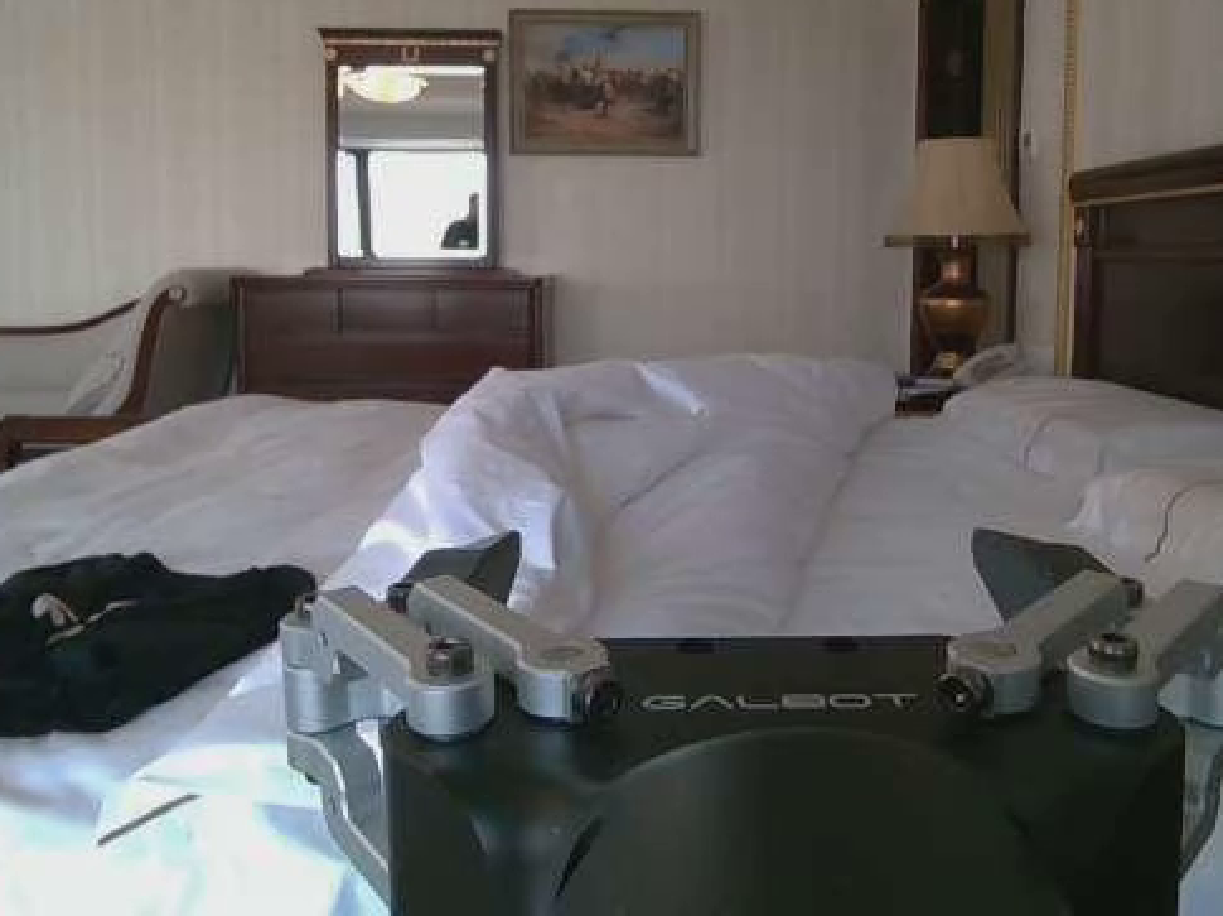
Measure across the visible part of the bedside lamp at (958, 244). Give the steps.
Actual span: about 56.9 cm
Edge pixels: (922, 141), (985, 319)
Apparent span = sqrt((985 - 922)^2 + (319 - 141)^2) = 189 px
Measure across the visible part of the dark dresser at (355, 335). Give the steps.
Actual span: about 115.5 cm
Edge pixels: (238, 335), (548, 335)
Apparent span = 548 - 238 = 310 px
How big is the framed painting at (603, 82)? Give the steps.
Actual span: about 76.9 cm
Edge pixels: (511, 81), (695, 84)
Apparent span = sqrt((695 - 511)^2 + (84 - 81)^2) = 184 px
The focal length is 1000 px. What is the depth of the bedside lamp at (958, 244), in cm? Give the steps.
Depth = focal length * actual span / apparent span = 1000 * 56.9 / 189 = 301.1 cm
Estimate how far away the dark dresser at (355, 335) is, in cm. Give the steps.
Depth = focal length * actual span / apparent span = 1000 * 115.5 / 310 = 372.6 cm
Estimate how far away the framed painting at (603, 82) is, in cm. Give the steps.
Depth = focal length * actual span / apparent span = 1000 * 76.9 / 184 = 417.9 cm
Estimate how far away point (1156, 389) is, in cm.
218.6
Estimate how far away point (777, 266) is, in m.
4.275
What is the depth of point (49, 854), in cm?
61.7
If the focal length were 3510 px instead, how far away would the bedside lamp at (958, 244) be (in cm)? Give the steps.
Depth = focal length * actual span / apparent span = 3510 * 56.9 / 189 = 1056.7 cm
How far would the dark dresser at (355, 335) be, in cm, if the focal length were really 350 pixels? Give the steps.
Depth = focal length * actual span / apparent span = 350 * 115.5 / 310 = 130.4 cm
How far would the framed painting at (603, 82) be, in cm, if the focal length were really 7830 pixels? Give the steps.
Depth = focal length * actual span / apparent span = 7830 * 76.9 / 184 = 3272.4 cm
